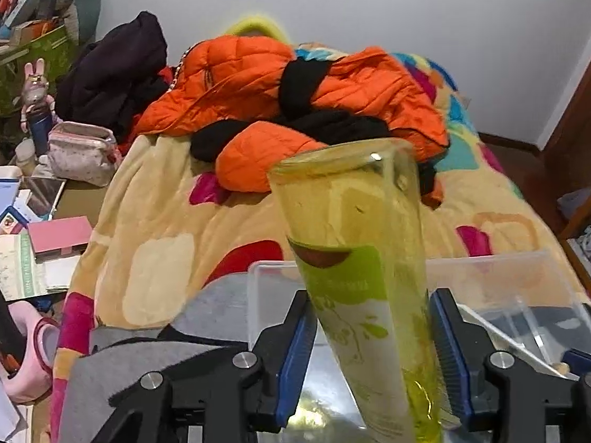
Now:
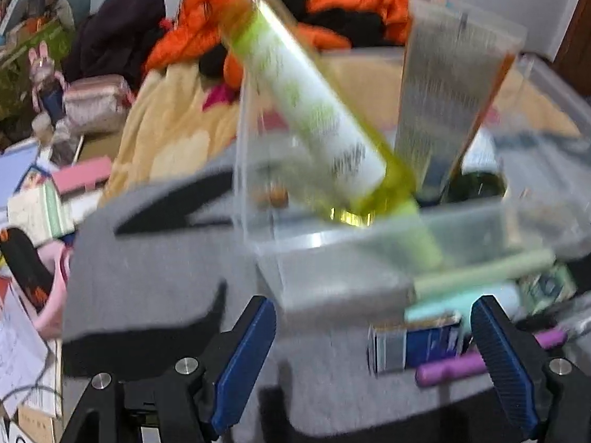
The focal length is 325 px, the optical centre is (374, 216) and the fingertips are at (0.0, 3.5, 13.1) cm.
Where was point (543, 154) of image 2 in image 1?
[535, 340]
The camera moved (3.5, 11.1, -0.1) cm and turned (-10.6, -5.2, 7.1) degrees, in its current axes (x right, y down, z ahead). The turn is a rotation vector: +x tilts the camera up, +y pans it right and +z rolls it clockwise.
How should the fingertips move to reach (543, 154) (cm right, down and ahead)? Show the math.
Same point in image 1: (535, 340)
Lens distortion: too large to triangulate
Depth ≈ 27.9 cm
Right of the camera ≈ 16.2 cm
Down from the camera ≈ -6.0 cm
Offset = (right, down, depth) - fingertips = (16.2, -6.0, 27.9) - (0.0, 3.5, 13.1) = (16.2, -9.5, 14.8) cm
Would the fingertips close on that exact spot? no
